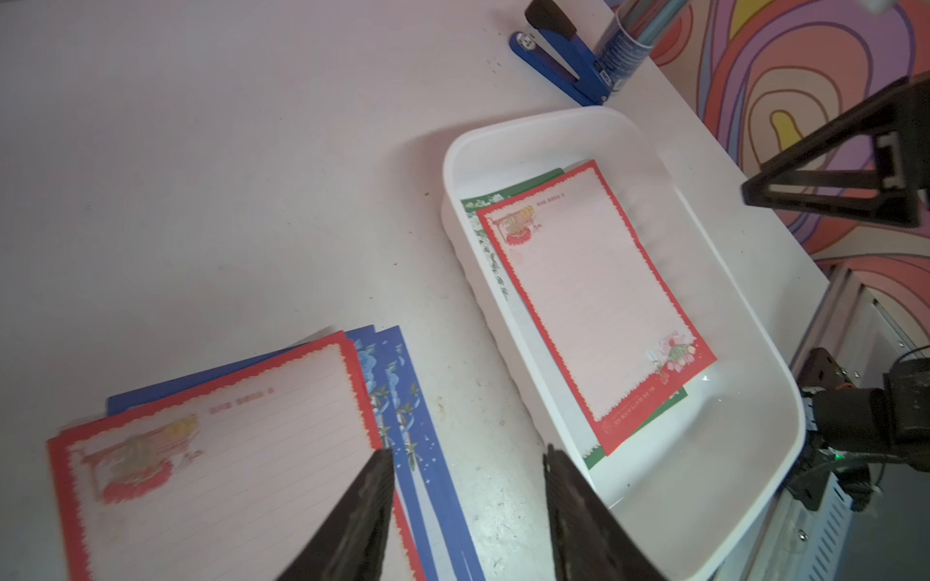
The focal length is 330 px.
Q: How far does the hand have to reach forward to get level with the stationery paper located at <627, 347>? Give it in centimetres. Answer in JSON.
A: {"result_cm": 21.2}
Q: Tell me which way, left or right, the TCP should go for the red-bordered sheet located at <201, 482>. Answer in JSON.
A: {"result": "left"}
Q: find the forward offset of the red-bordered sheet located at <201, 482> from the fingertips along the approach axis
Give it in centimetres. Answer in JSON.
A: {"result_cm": 6.8}
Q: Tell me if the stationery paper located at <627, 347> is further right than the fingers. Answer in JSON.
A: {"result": true}
